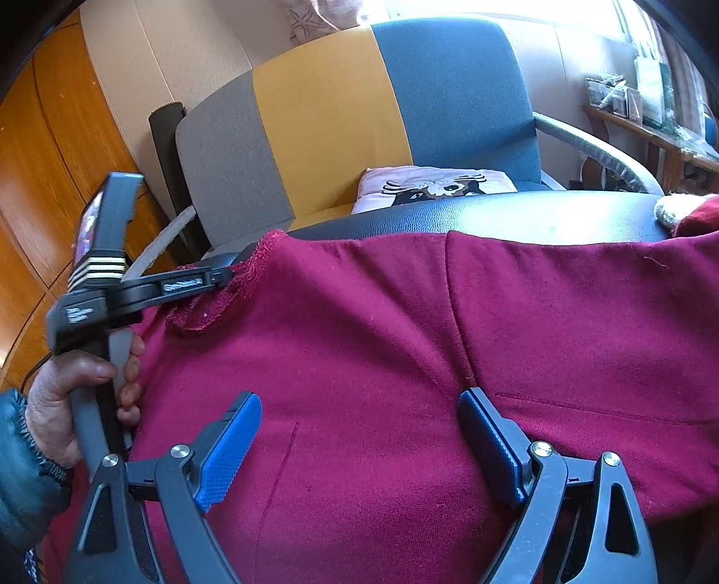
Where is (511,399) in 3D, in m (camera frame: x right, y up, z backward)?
(0.063, -0.035, -0.099)

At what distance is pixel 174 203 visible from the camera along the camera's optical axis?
34.26 inches

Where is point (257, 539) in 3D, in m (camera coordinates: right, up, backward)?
(-0.041, -0.090, -0.078)

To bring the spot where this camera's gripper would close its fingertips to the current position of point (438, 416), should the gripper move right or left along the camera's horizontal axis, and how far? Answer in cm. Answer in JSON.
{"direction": "right", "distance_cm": 3.2}

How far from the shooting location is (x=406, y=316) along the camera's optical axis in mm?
140

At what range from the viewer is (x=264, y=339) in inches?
6.18

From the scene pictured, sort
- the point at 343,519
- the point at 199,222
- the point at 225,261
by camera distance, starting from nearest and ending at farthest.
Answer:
the point at 343,519 < the point at 225,261 < the point at 199,222

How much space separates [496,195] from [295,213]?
0.67 meters

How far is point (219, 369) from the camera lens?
0.496 feet

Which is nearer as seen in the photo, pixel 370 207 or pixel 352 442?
pixel 352 442

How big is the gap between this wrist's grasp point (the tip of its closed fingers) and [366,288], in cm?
6.0

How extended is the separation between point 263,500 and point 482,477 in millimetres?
87

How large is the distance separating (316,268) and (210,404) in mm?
105

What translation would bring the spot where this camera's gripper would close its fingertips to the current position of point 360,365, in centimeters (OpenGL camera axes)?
(0.0, 1.3, -0.3)

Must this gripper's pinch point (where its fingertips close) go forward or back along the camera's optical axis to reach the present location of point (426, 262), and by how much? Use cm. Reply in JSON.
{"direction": "forward", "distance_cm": 2.8}

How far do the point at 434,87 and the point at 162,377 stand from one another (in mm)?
787

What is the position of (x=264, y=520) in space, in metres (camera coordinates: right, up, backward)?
(-0.038, -0.083, -0.084)

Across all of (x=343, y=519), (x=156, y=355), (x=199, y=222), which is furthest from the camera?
(x=199, y=222)

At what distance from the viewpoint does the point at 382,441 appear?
4.14 inches

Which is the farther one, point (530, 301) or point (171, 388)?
point (171, 388)

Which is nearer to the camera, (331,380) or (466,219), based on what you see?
(331,380)

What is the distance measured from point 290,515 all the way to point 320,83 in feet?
2.72

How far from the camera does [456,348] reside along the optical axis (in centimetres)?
12.1

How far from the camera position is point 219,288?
0.613ft

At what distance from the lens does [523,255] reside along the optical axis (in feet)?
0.47

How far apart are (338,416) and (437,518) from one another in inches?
2.49

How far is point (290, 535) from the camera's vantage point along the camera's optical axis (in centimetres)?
7.9
